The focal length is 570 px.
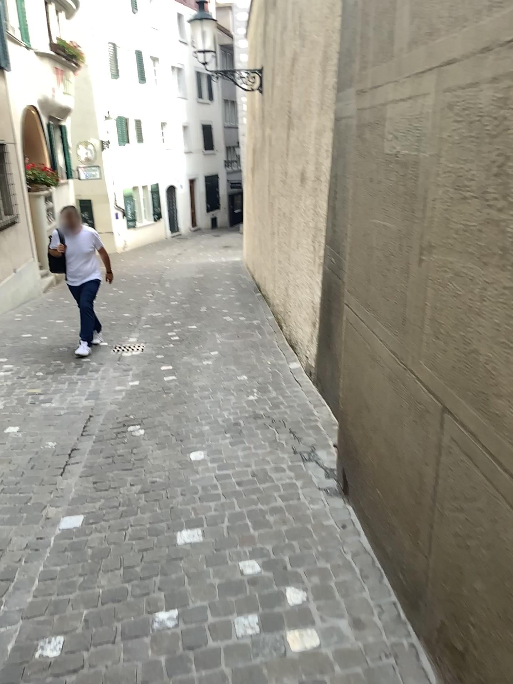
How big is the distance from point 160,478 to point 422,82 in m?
2.35

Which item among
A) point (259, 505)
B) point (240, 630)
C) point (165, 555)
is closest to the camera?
point (240, 630)

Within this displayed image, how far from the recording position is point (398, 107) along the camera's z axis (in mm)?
1842

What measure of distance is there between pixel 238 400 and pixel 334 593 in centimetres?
224

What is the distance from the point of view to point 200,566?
2326mm

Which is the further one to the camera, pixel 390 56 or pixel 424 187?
pixel 390 56

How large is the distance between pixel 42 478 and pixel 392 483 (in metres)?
2.10

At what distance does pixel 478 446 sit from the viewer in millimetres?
1385

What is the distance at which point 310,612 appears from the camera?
6.66 feet

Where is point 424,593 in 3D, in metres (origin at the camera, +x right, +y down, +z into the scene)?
(0.53, 0.80, 1.76)

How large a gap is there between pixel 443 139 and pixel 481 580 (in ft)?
3.72

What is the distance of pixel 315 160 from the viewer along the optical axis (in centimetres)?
425

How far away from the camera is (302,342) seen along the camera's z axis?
4.86 meters

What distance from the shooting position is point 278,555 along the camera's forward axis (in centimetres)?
236

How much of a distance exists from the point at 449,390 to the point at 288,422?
230cm

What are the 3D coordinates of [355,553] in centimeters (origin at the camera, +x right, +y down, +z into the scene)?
(41, 90, 233)

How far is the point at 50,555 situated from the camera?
2488 mm

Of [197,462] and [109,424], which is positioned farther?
[109,424]

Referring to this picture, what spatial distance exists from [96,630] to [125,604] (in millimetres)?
149

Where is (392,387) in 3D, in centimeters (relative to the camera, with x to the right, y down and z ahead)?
(49, 19, 203)

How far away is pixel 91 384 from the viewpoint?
494 centimetres

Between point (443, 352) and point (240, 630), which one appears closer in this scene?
point (443, 352)

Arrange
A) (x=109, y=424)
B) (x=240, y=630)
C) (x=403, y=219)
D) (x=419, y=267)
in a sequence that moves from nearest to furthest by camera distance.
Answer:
(x=419, y=267), (x=403, y=219), (x=240, y=630), (x=109, y=424)
